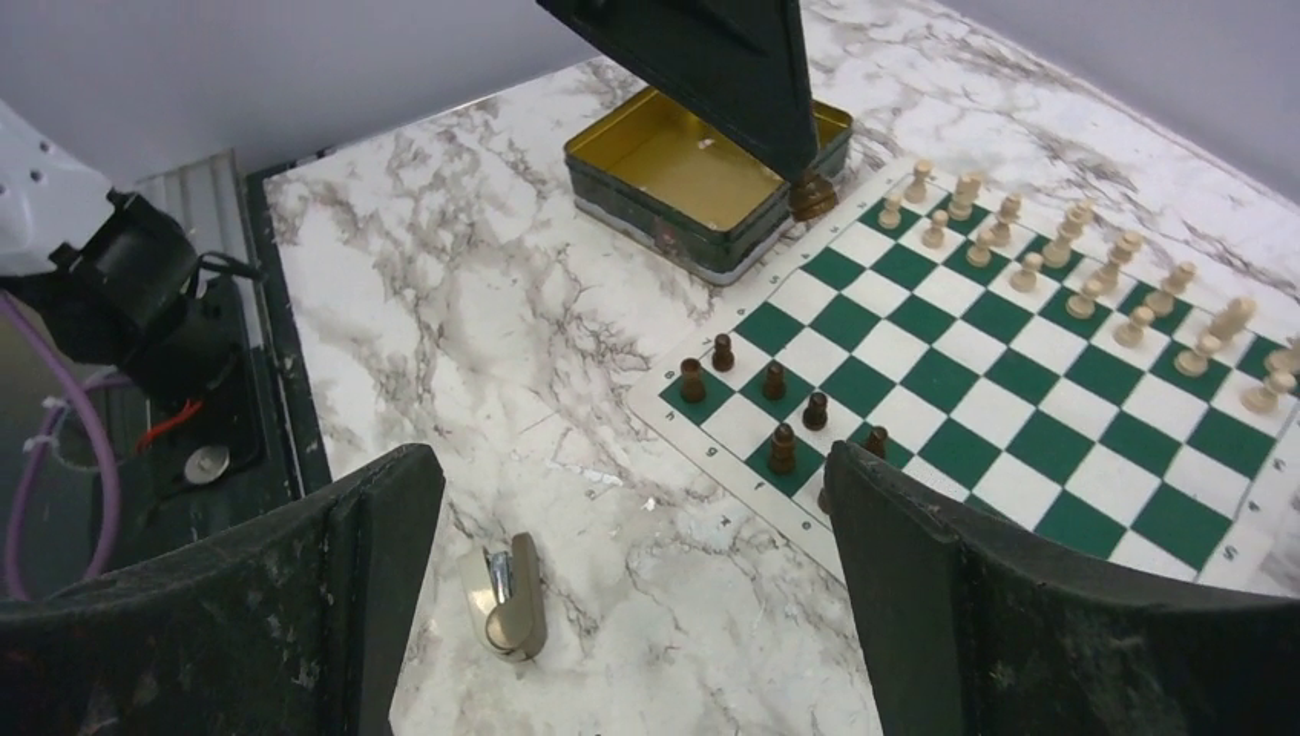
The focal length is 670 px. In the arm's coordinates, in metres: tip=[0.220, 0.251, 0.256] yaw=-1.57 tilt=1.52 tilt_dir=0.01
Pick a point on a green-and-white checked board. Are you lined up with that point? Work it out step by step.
Green-and-white checked board: at (1049, 422)
Spot straight below the gripper: (679, 693)
Gap right in the image ~ 0.231 m
Gap up in the image ~ 0.145 m
Image right, in the arm's axes = (cos(yaw), sin(yaw)) = (cos(-1.57), sin(-1.57)) = (0.001, -1.000)
Image up, in the arm's axes = (-sin(yaw), cos(yaw)) = (1.000, 0.001)
Move = gap right * image right + gap up * image up = 0.231 * (0.001, -1.000) + 0.145 * (1.000, 0.001) = (0.145, -0.231) m
Target = tip + move = (0.220, 0.251) + (0.145, -0.231) = (0.365, 0.020) m
Distance to move = sqrt(0.145**2 + (-0.231)**2) = 0.273 m
Lined up (within 0.02 m)? 0.273 >= 0.02, so no
